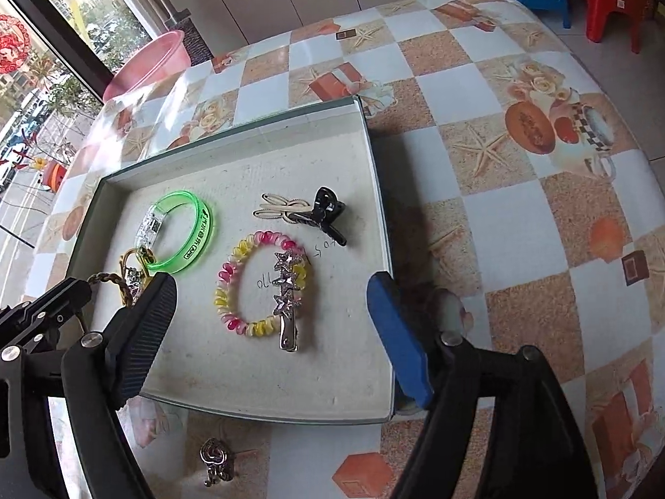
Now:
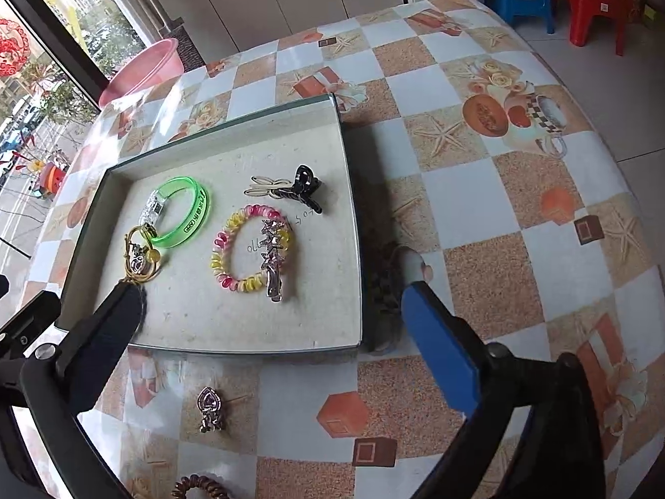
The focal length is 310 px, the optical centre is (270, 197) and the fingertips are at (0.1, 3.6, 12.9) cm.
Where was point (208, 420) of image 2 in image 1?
[213, 471]
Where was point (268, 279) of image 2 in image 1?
[282, 327]
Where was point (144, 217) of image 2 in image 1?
[141, 237]
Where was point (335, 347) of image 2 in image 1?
[359, 413]
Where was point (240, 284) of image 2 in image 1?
[249, 327]
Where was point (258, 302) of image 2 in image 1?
[269, 349]
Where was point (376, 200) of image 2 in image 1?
[410, 227]
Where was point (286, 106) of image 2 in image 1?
[303, 110]
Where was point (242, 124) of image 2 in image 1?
[252, 130]
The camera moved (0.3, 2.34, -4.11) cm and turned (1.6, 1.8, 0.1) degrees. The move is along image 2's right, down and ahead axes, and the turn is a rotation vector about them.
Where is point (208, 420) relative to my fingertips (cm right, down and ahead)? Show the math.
Match in image 1: (213, 471)
Lens distortion: too large to triangulate
Estimated depth ≈ 17.2 cm
Right of the camera ≈ -4.4 cm
Down from the camera ≈ 15.6 cm
From the fingertips = (right, down, depth) - fingertips = (-4.4, 15.6, 17.2) - (0.1, 3.6, 12.9) = (-4.5, 12.0, 4.3) cm
Between the fingers? no
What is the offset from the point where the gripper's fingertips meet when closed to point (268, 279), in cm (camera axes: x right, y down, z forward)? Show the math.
Match in image 1: (282, 327)
Lens distortion: too large to triangulate
Estimated depth ≈ 20.9 cm
Right of the camera ≈ -0.1 cm
Down from the camera ≈ 5.7 cm
From the fingertips = (right, down, depth) - fingertips = (-0.1, 5.7, 20.9) - (0.1, 3.6, 12.9) = (-0.2, 2.1, 8.0) cm
Between the fingers? no
